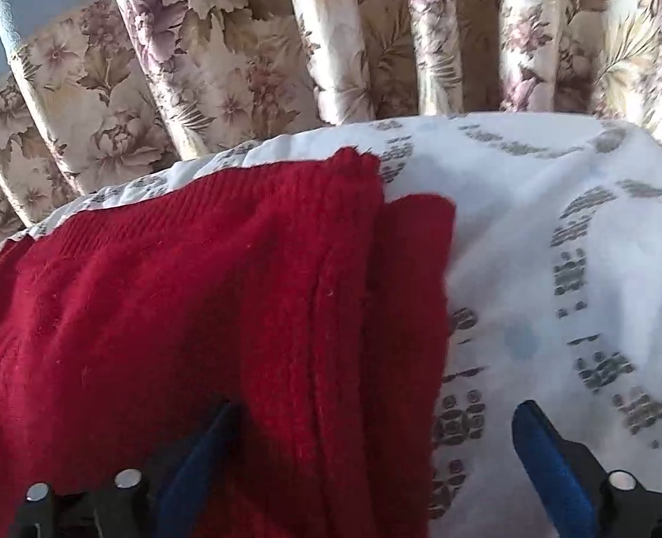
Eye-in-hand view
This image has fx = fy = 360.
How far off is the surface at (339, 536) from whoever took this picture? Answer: The camera is 0.079 m from the surface at (339, 536).
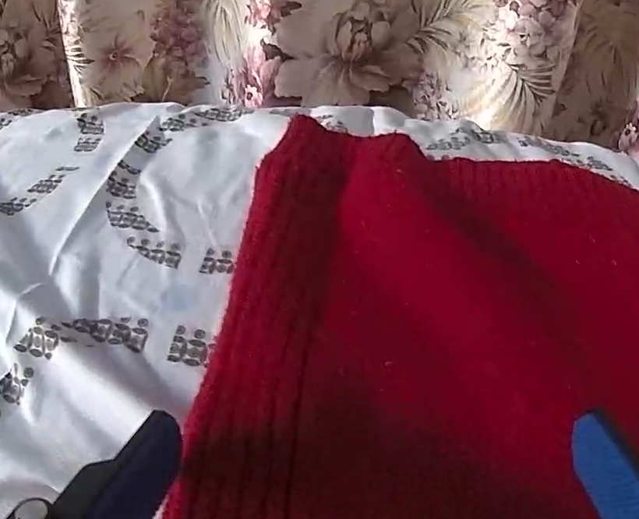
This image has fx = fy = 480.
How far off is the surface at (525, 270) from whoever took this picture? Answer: The camera is 0.187 m from the surface at (525, 270).
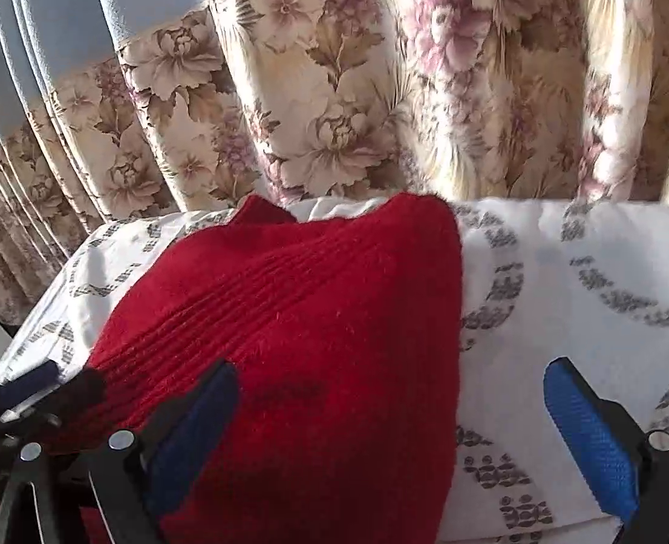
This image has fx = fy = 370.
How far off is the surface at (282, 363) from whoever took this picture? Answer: The camera is 0.153 m from the surface at (282, 363).
